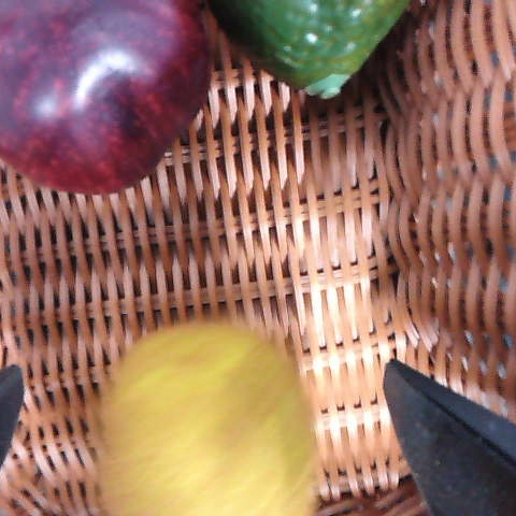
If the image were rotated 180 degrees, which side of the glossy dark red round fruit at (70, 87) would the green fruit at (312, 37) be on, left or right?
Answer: left
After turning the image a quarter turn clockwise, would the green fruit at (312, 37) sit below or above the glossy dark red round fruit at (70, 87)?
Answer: below
